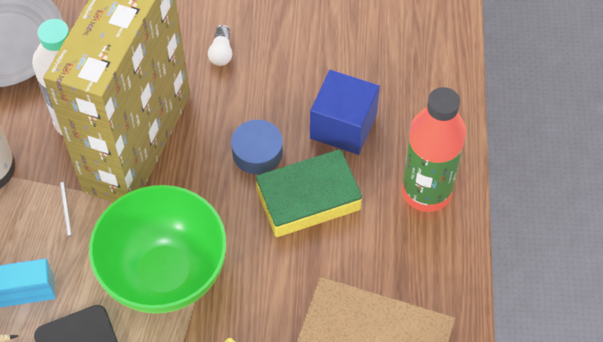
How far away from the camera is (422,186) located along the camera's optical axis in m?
1.151

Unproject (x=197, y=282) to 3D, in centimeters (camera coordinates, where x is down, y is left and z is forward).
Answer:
(11.3, 10.6, 114.1)

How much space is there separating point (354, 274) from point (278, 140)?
0.169 m

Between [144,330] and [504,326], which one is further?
[504,326]

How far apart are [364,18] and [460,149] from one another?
0.925 feet

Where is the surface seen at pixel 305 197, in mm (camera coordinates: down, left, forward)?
(28, -4, 1168)

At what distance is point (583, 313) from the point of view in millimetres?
1906

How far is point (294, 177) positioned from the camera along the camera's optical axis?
1181mm

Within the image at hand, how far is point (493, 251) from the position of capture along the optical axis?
1.964 metres

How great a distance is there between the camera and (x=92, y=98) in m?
1.020

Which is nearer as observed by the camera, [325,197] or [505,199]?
[325,197]

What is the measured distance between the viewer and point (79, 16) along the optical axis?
3.459 feet

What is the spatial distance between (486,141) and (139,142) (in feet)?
1.246

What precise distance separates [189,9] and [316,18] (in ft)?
0.495

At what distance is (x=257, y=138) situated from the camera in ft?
3.975

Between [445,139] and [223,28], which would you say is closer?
[445,139]

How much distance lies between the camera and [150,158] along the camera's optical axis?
3.926ft

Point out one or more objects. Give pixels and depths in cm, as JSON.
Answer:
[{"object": "cylinder", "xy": [257, 147], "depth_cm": 120.6}, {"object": "bulb", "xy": [220, 46], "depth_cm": 126.9}]
